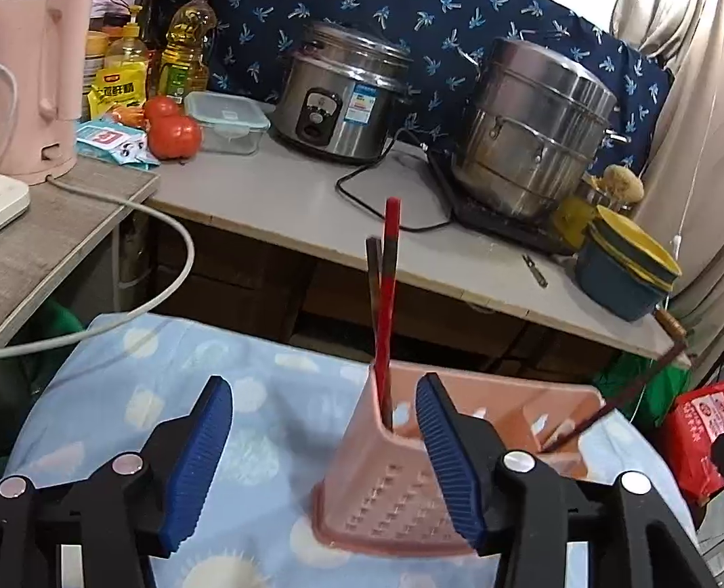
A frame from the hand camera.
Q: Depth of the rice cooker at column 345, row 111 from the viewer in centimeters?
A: 71.6 cm
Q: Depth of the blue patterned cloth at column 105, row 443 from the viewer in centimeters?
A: 25.5 cm
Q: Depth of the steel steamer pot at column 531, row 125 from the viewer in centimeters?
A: 64.7 cm
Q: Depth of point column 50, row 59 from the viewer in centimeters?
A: 29.9 cm
